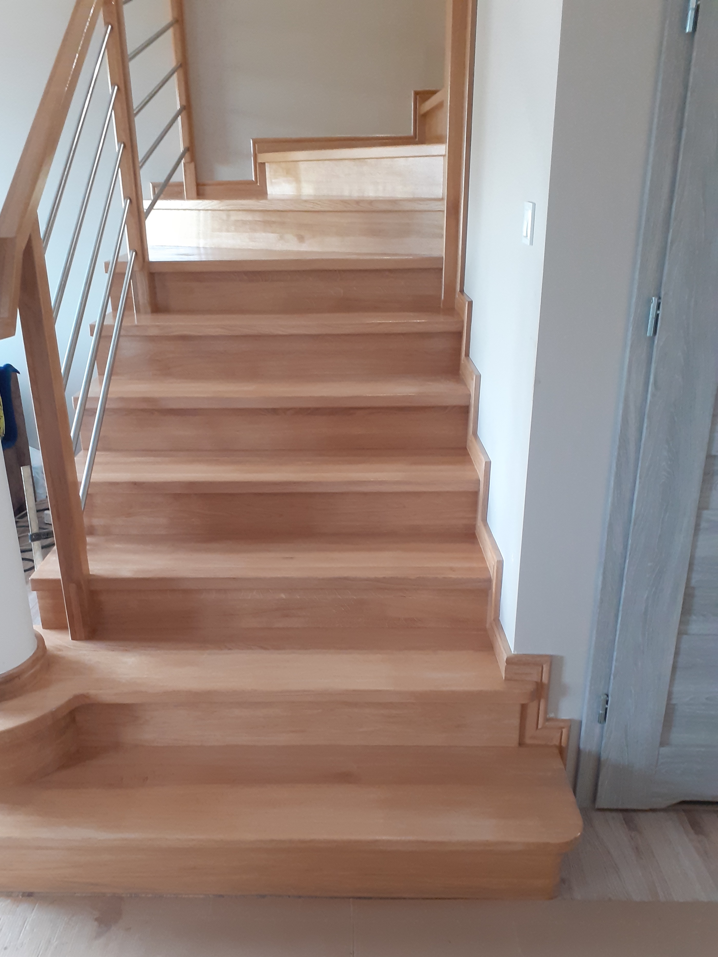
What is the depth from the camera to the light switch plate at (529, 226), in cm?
178.6
